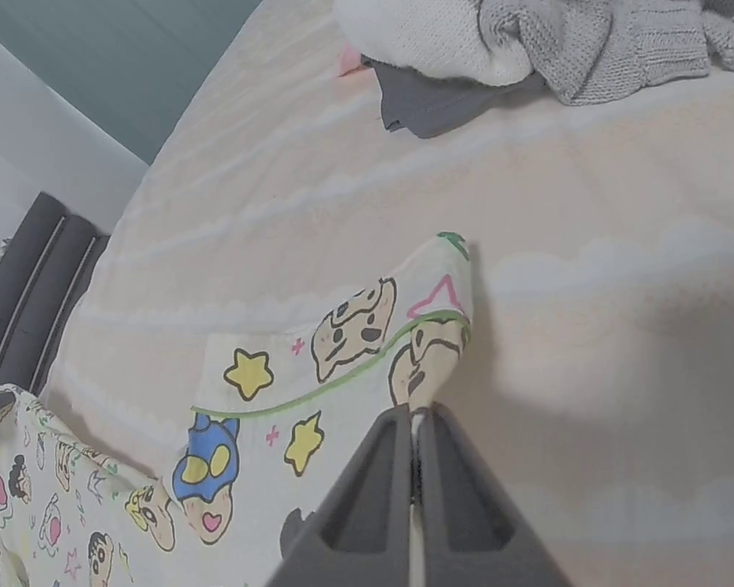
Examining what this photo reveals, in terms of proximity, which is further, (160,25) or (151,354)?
(160,25)

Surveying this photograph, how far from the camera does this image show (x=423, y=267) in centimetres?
13.0

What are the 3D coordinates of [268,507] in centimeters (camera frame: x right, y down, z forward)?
(-3.8, 8.1, 13.7)

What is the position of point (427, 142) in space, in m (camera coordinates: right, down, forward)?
(0.032, -0.080, 0.189)

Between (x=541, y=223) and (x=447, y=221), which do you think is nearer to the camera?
(x=541, y=223)

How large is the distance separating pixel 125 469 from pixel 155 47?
1.72 m

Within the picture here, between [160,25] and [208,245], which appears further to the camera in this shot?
[160,25]

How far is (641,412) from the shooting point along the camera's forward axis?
0.09 meters

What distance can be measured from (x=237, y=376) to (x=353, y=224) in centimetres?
9.4

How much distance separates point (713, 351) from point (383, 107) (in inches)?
8.23

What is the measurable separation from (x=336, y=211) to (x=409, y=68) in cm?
8.9

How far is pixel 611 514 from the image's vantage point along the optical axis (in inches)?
3.36

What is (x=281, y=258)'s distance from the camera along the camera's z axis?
0.722 ft

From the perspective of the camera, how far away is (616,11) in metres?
0.11

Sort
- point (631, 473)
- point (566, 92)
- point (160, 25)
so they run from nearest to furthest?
1. point (631, 473)
2. point (566, 92)
3. point (160, 25)

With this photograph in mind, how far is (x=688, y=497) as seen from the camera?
7.4 centimetres

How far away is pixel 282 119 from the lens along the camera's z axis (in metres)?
0.32

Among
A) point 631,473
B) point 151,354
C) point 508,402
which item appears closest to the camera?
point 631,473

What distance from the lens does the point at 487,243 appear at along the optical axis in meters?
0.14

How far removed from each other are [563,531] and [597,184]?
0.383 feet

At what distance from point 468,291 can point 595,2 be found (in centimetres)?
13.5

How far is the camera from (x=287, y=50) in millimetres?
433

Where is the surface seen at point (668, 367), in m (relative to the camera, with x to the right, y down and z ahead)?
(0.084, 0.025, 0.089)
